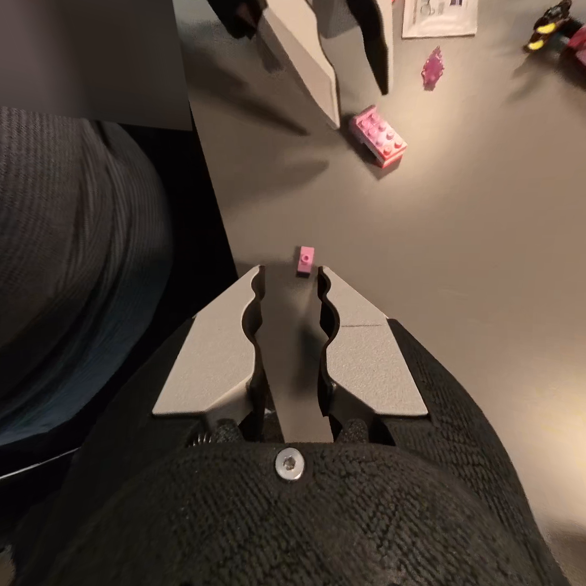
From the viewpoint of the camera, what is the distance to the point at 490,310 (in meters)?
0.139

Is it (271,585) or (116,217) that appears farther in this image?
(116,217)

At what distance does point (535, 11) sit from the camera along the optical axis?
17.3 centimetres

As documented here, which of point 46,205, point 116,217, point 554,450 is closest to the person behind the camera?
point 554,450

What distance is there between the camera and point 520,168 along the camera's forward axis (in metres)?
0.153

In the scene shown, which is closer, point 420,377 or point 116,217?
point 420,377

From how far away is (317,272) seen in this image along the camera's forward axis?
156 millimetres

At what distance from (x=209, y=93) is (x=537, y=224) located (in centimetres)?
24.5

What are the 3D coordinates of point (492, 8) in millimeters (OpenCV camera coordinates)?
(143, -204, 178)

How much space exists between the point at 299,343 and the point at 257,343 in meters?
0.026

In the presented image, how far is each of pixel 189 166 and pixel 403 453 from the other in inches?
12.86

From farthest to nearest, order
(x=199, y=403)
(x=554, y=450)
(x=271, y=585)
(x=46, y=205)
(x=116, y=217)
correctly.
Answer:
1. (x=116, y=217)
2. (x=46, y=205)
3. (x=554, y=450)
4. (x=199, y=403)
5. (x=271, y=585)

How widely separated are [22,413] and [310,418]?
219 mm

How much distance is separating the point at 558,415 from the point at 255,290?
163mm

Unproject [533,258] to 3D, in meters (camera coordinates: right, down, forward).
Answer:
(0.137, -0.020, 0.142)

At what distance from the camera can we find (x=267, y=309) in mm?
155

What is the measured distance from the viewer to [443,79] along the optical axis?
172 mm

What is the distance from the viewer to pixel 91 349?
0.200 m

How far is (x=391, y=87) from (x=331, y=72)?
0.048 metres

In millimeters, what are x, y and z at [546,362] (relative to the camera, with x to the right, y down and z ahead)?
(132, 37, 131)

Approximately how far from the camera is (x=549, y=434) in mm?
124

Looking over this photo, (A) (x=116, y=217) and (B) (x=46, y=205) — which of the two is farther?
(A) (x=116, y=217)

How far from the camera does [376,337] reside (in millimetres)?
86
